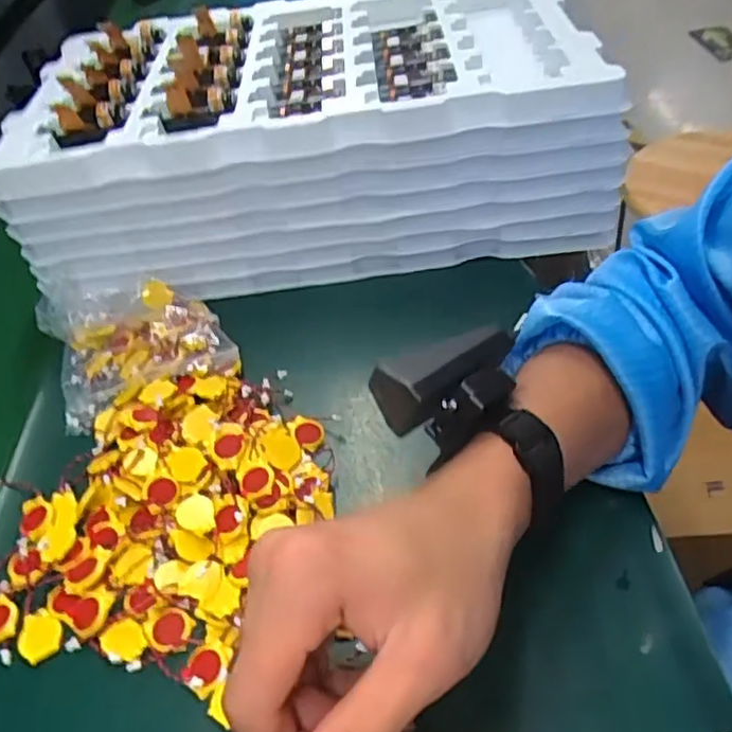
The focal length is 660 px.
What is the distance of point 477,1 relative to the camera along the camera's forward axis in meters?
0.554

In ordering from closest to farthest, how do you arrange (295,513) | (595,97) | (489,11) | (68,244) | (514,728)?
(514,728)
(295,513)
(595,97)
(68,244)
(489,11)

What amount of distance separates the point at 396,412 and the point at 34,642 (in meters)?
0.212

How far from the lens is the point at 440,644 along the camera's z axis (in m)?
0.219

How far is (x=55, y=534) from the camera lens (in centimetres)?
37.8

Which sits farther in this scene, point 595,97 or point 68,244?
point 68,244

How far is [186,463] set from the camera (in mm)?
384

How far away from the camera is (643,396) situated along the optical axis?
1.050ft

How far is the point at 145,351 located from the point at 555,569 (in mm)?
298

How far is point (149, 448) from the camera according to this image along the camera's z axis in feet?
1.321

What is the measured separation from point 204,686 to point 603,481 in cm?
21.9

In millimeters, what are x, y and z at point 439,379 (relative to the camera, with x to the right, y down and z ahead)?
(33, 6, 298)

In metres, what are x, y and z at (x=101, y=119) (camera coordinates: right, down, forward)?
(-0.182, -0.170, 0.460)

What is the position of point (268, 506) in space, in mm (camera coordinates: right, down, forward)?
(-52, 76, 365)

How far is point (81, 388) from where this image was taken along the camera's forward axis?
44.7cm

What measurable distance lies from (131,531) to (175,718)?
10.2cm

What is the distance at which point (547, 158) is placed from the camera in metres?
0.434

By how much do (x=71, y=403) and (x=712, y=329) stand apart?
0.389m

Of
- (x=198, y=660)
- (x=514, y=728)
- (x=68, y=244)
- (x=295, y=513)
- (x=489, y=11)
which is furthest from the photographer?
(x=489, y=11)

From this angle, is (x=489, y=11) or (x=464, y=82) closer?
(x=464, y=82)

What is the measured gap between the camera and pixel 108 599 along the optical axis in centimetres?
34.0

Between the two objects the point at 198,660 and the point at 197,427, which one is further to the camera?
the point at 197,427

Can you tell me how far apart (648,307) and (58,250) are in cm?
39.5
